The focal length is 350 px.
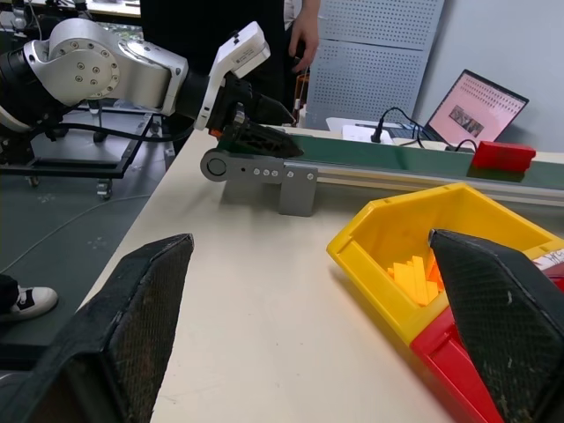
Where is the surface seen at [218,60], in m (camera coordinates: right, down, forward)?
(-0.061, -0.152, 0.348)

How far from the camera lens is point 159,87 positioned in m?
0.35

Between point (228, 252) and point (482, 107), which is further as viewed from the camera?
point (482, 107)

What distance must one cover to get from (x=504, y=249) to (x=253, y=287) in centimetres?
27.8

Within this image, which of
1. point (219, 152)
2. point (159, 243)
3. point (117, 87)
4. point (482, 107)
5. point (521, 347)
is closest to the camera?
point (521, 347)

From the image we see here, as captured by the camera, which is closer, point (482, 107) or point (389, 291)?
point (389, 291)

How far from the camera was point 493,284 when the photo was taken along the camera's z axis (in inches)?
2.86

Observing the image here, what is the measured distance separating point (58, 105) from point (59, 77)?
0.03 metres

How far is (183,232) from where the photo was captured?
39.7 centimetres

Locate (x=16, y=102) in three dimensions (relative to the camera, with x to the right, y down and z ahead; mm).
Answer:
(-243, -100, 315)

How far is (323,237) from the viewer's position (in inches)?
16.17

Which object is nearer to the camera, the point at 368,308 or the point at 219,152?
the point at 368,308

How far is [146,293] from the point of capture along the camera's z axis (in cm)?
6.9

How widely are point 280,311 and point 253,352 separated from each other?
0.05 metres

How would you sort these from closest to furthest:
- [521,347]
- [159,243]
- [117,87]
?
[521,347] → [159,243] → [117,87]

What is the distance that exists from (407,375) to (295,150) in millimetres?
269

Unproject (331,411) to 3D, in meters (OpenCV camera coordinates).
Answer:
(0.038, 0.143, 0.244)

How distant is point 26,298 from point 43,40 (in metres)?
1.11

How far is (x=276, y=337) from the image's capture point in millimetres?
292

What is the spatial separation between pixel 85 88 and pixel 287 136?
0.704 ft

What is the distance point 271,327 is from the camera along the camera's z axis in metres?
0.30

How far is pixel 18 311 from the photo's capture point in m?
1.11

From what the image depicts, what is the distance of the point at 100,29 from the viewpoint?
31.9cm
